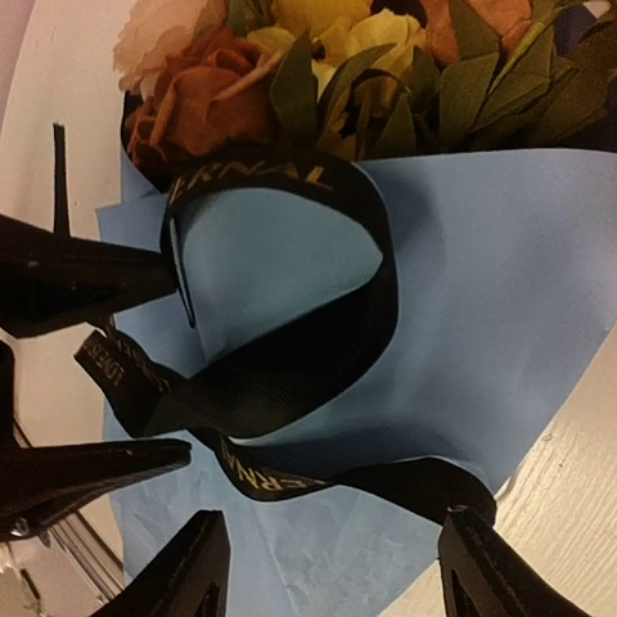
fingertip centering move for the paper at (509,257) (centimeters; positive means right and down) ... [4.6, -4.9]
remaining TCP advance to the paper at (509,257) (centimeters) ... 4.7
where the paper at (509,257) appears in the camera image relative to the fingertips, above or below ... above
